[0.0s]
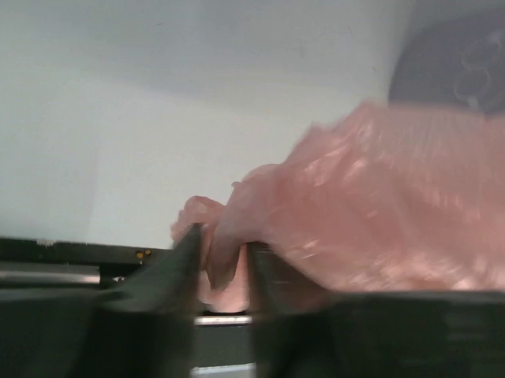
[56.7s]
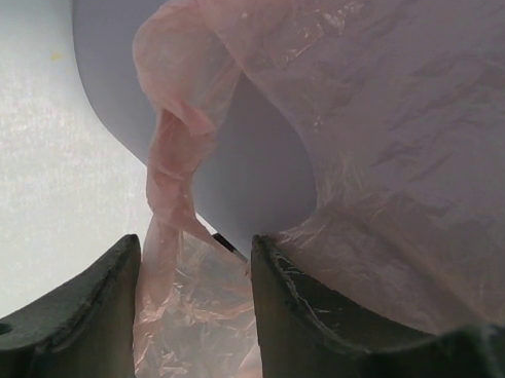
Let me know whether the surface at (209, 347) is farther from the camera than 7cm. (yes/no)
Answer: Yes
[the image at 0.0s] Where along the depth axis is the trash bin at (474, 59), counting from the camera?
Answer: About 34.2cm from the camera.
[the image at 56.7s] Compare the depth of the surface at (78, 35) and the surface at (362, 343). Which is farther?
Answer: The surface at (78, 35) is deeper.
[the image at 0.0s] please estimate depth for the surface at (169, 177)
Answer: Estimated at 33.9cm.
